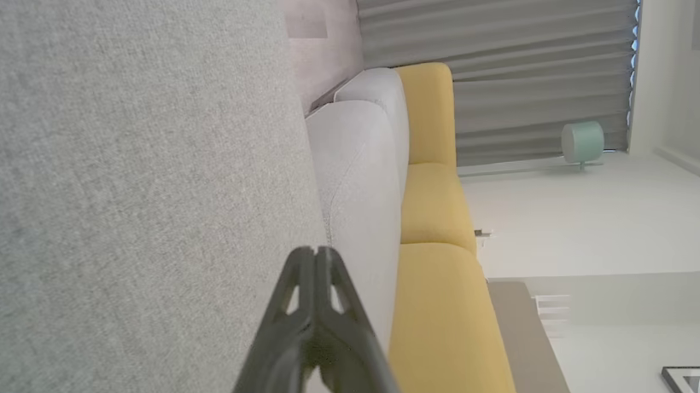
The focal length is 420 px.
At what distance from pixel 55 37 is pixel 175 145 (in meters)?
0.06

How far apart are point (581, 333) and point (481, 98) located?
7.037 ft

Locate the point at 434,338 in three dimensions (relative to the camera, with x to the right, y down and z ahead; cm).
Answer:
(23.6, 40.2, 118.0)

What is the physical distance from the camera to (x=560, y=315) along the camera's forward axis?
78.32 inches

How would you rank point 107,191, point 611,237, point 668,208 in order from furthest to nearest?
point 668,208 → point 611,237 → point 107,191

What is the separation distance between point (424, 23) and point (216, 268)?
140.47 inches

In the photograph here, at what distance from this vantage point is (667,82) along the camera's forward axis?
3.16 m

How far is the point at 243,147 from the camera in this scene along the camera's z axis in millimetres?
240

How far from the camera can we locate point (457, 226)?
188.9 cm

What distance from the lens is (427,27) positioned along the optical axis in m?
3.43

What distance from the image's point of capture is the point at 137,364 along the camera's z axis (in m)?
0.14

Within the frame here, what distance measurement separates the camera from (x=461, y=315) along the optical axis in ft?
4.19

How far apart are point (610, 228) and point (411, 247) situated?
1.29 metres

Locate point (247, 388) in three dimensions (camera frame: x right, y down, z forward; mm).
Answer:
(-16, 30, 62)

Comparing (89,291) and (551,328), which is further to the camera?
(551,328)

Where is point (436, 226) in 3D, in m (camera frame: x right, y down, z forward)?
(0.378, 0.134, 1.885)

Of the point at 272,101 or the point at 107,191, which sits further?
the point at 272,101

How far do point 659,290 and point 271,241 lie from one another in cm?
219.4

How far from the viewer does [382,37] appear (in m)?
3.48

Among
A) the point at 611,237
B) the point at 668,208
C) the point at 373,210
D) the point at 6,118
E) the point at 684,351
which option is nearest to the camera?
the point at 6,118

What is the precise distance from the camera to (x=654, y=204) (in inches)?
100.57

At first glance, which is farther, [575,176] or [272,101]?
[575,176]

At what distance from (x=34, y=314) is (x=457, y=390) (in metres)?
1.04
